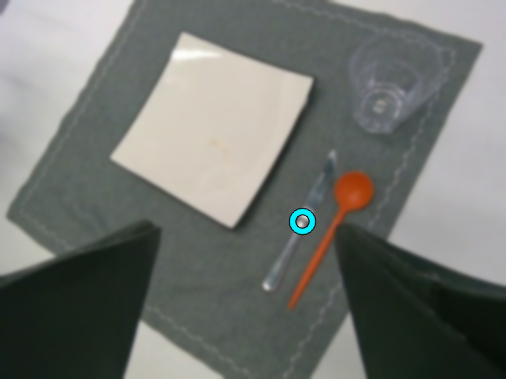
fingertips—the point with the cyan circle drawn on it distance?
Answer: around 22.9 centimeters
